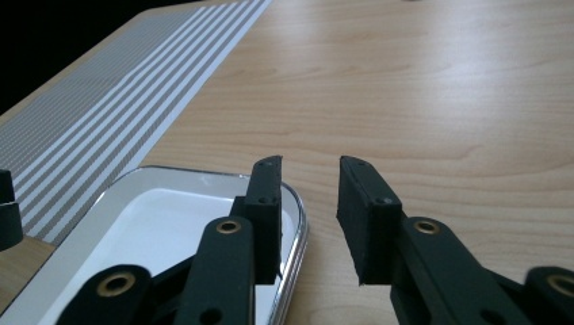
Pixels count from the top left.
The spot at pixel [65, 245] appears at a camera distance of 18.6 cm.
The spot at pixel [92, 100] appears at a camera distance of 38.5 cm.
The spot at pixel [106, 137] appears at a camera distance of 31.6 cm.
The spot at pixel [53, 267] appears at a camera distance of 17.9 cm.
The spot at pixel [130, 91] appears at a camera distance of 37.7 cm.
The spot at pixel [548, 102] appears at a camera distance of 20.0 cm.
